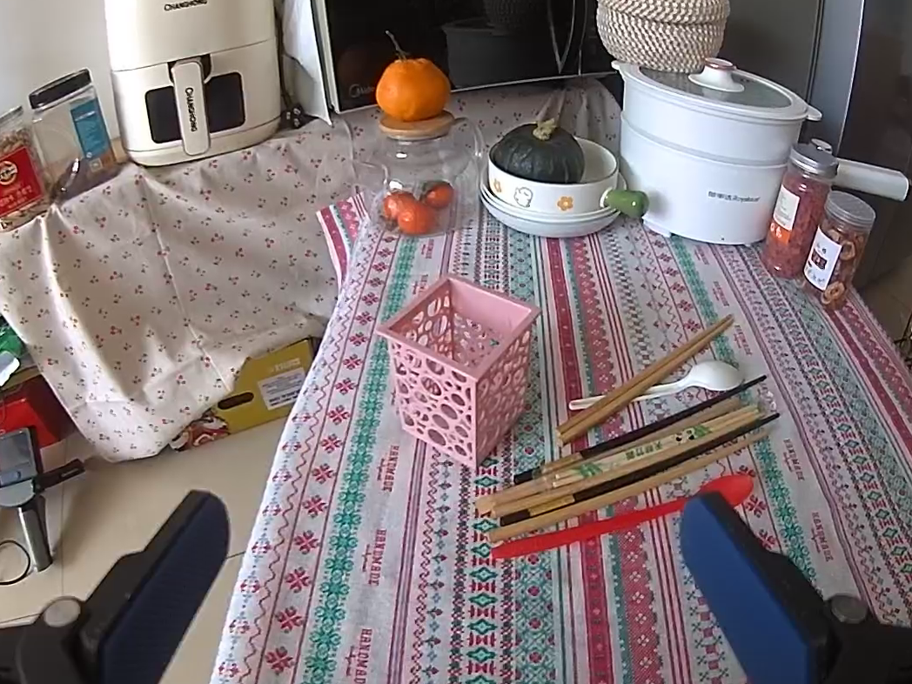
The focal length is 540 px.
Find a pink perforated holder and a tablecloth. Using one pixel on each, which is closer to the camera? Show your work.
Pink perforated holder: pixel (463, 370), depth: about 30.2 cm
Tablecloth: pixel (389, 670), depth: about 25.9 cm
Depths: 25.9 < 30.2
Closer: tablecloth
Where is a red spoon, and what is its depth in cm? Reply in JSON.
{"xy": [620, 518], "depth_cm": 32.2}
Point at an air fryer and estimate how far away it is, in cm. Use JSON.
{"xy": [189, 52], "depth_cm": 51.5}
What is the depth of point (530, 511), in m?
0.333
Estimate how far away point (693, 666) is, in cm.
24.4
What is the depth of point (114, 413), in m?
0.658
